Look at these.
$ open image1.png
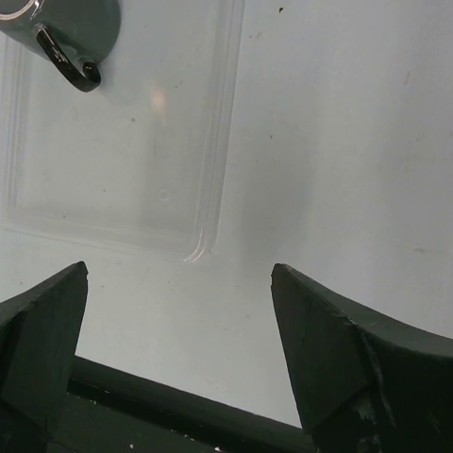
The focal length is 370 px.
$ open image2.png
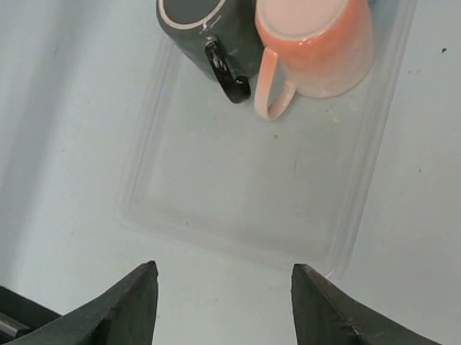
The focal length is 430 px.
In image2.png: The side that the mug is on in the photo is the right.
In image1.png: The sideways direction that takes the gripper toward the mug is left.
